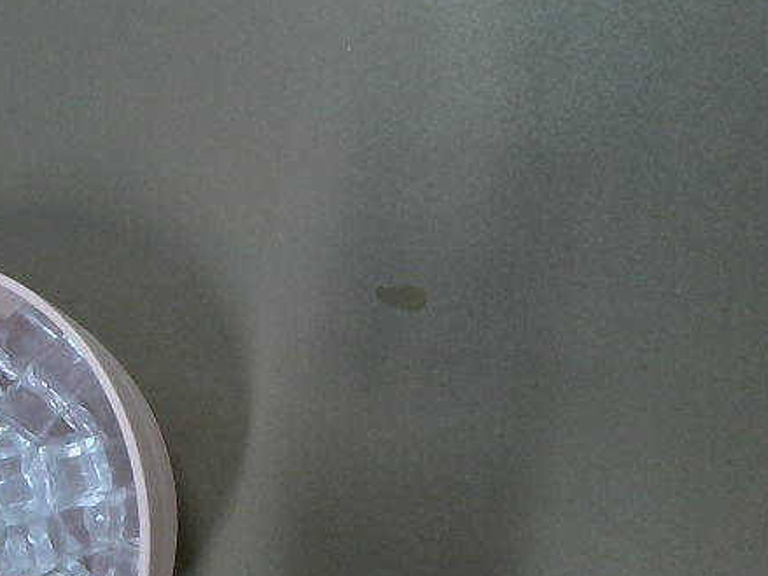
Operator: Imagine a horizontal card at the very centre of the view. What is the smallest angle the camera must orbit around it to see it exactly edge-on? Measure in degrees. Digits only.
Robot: 77
